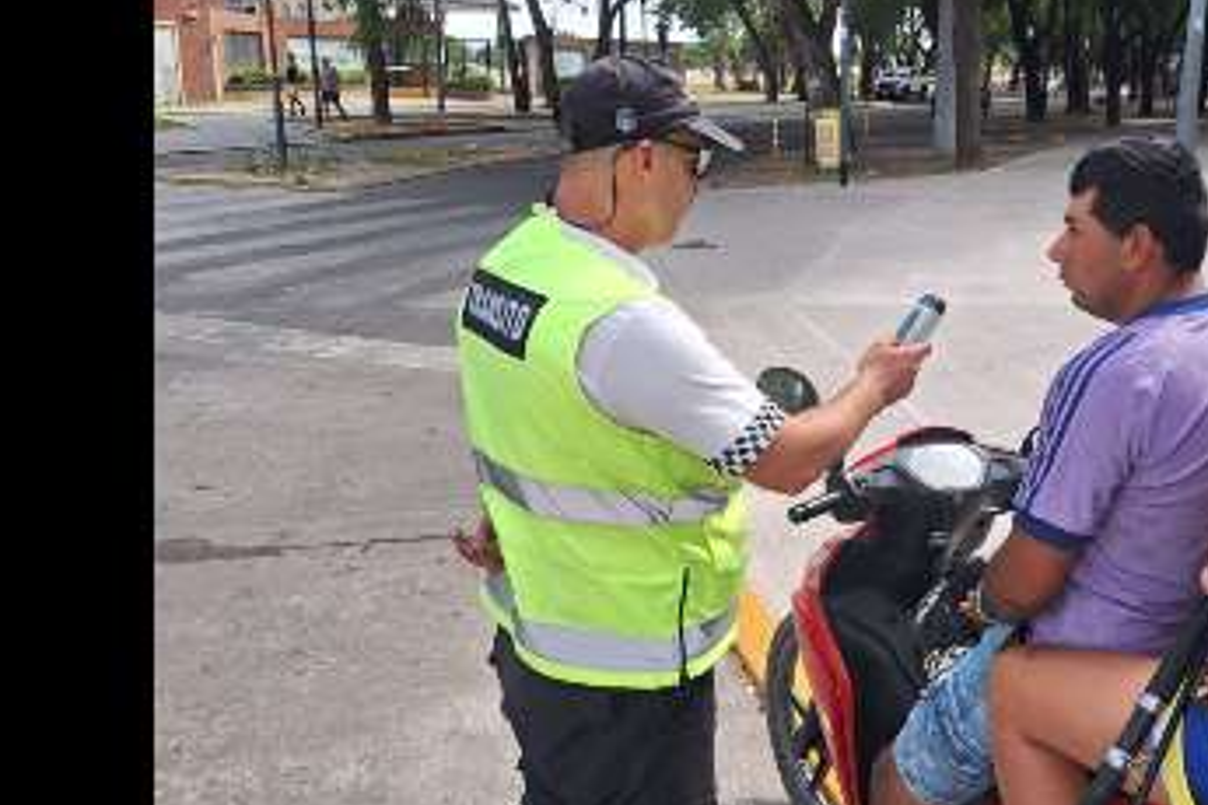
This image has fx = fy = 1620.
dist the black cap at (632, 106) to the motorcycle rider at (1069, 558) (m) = 0.84
